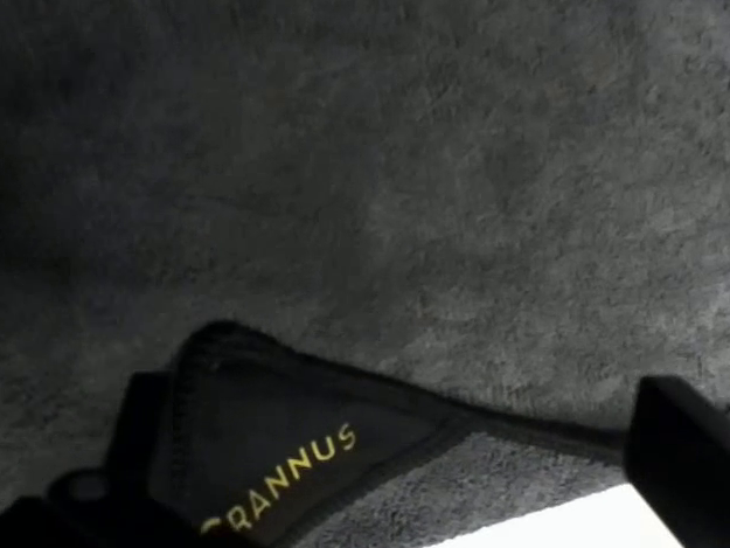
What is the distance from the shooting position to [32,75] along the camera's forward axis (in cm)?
15.2

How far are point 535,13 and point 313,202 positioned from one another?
0.243 feet

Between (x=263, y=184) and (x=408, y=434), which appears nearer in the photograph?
(x=263, y=184)

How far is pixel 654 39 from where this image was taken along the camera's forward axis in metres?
0.246

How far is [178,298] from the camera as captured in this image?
0.180 meters

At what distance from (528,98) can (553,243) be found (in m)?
0.041

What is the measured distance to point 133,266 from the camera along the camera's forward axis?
6.81 inches

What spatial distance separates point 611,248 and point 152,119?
14.5 centimetres

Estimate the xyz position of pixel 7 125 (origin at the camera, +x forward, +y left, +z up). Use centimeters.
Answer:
(15.2, 6.6, 2.8)

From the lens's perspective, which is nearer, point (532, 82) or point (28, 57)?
point (28, 57)

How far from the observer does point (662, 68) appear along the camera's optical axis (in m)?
0.251

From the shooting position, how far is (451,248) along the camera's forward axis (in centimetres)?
22.3

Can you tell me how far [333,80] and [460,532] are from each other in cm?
13.2

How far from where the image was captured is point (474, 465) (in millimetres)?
242

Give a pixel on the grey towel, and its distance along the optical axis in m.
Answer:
[301,152], 0.190 m

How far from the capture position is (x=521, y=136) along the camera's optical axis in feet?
0.745

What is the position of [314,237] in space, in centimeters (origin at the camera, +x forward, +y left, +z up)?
(19.8, 1.2, 0.8)
